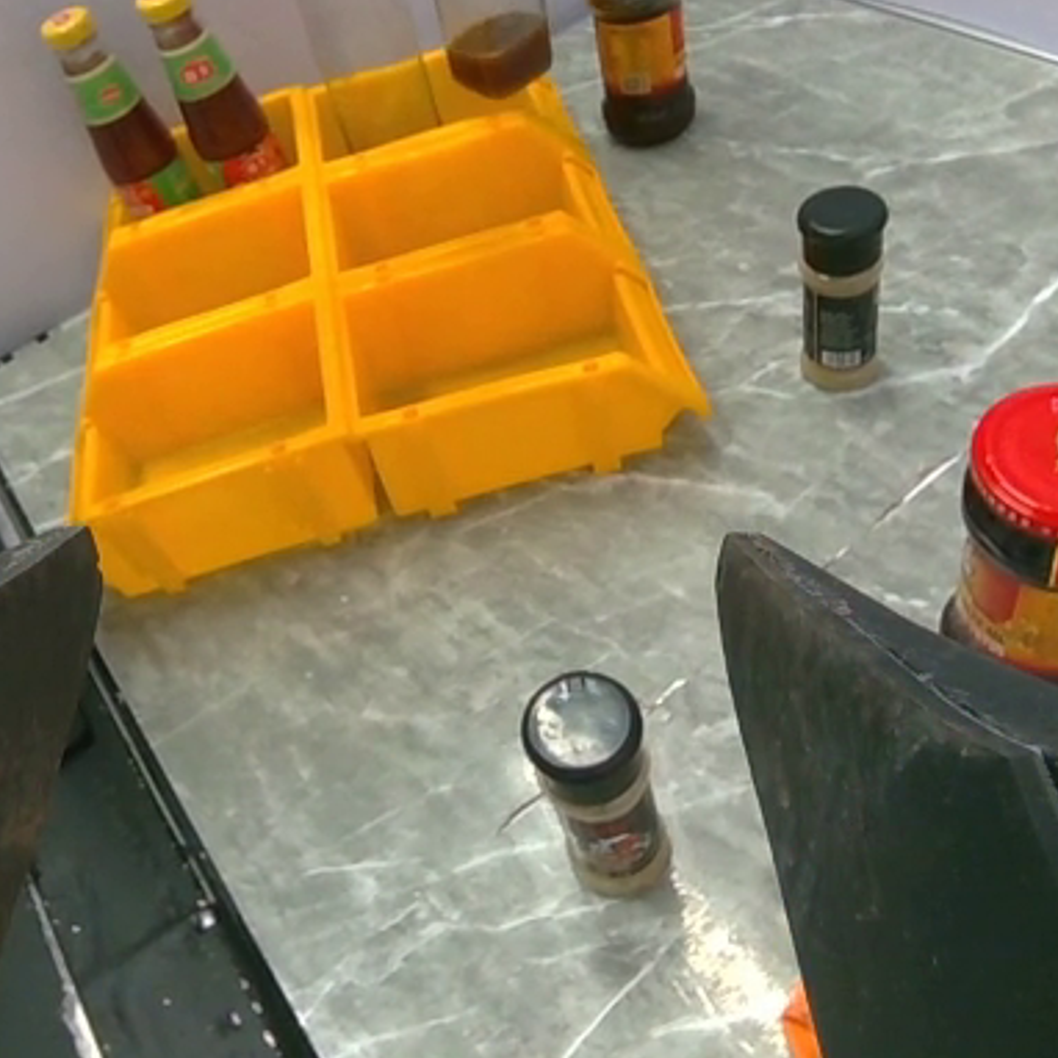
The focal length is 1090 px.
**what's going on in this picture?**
a gripper is reaching over a grey marbled counter with yellow bins, some sauce bottles, jars and spice shakers on it.

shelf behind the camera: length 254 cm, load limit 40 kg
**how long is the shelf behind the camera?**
254 cm

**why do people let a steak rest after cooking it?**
resting helps the meat hold on to its juices when you cut it.

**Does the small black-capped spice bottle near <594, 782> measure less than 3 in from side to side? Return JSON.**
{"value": true}

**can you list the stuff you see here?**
yellow bins, sauce bottles, spice shakers, jars, gripper fingers

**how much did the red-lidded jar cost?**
can't tell from the photo

